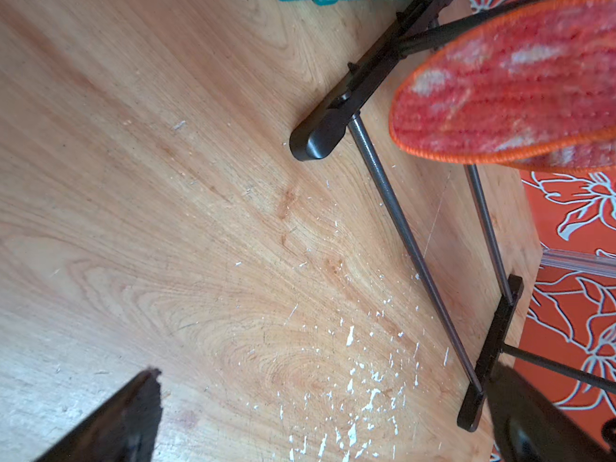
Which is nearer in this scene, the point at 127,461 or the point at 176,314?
the point at 127,461

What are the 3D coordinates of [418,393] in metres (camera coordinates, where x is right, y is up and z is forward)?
(0.160, -0.216, 0.467)

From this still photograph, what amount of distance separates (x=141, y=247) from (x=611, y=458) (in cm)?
21.9

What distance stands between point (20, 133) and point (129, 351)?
5.15 inches

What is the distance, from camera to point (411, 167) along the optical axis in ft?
1.287

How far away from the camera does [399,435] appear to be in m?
0.442

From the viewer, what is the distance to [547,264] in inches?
35.21

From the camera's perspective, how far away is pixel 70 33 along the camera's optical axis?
165mm

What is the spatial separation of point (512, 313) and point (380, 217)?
45.9 centimetres

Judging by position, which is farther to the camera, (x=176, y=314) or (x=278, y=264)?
(x=278, y=264)

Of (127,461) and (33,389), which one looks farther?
(33,389)

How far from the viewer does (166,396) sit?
0.743 ft

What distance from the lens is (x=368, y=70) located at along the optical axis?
11.56 inches

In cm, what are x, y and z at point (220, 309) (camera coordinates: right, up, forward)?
(-6.6, -5.4, 24.4)

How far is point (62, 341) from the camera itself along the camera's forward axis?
18.4 centimetres

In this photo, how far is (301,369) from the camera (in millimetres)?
307

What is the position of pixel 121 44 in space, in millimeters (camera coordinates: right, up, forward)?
(-109, 103, 180)

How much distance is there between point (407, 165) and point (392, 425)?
0.315 metres

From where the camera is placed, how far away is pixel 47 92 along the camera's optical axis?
0.534 ft

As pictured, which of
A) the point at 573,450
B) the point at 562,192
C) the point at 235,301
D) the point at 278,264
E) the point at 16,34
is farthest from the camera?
the point at 562,192

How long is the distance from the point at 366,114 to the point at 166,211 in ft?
0.722

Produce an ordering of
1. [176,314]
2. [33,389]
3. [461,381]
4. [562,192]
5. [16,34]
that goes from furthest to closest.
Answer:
1. [562,192]
2. [461,381]
3. [176,314]
4. [33,389]
5. [16,34]

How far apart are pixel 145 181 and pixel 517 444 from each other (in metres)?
0.210
